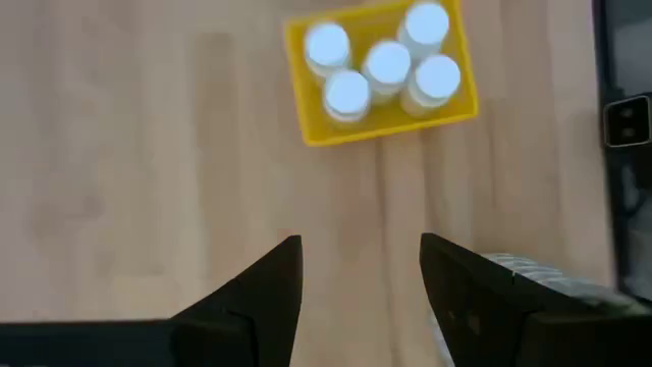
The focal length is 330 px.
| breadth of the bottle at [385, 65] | 35 millimeters |
